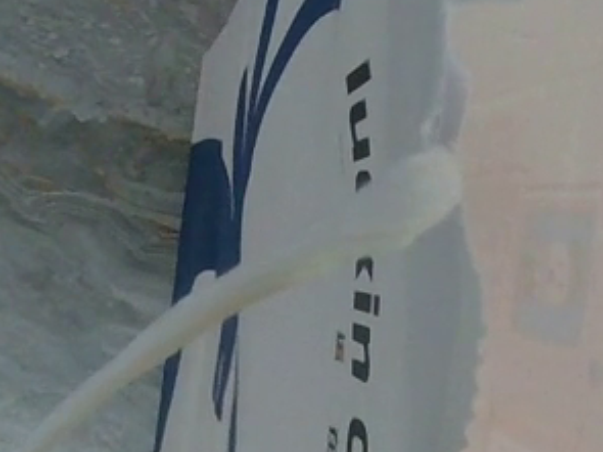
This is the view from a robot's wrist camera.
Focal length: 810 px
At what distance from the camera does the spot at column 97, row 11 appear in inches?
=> 14.2
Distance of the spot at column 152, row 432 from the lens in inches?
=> 14.2
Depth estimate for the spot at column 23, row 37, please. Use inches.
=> 13.9
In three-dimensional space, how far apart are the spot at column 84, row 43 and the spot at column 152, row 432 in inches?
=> 6.7
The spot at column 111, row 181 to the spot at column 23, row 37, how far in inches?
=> 2.6
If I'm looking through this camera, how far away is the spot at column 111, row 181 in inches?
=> 14.2
